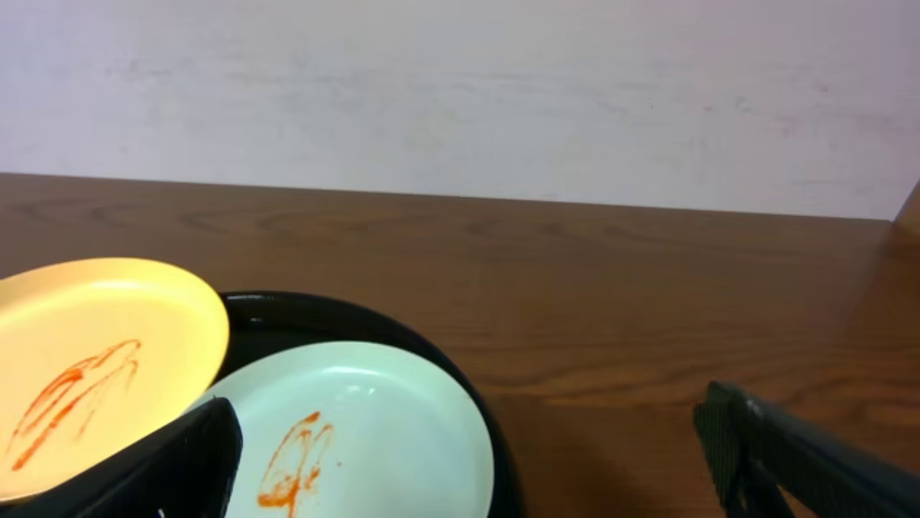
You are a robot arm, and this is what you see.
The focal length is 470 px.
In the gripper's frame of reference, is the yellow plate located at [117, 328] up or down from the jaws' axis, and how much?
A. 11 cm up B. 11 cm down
B
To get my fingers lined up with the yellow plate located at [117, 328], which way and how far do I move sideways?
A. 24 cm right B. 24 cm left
B
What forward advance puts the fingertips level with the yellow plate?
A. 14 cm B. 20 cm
B
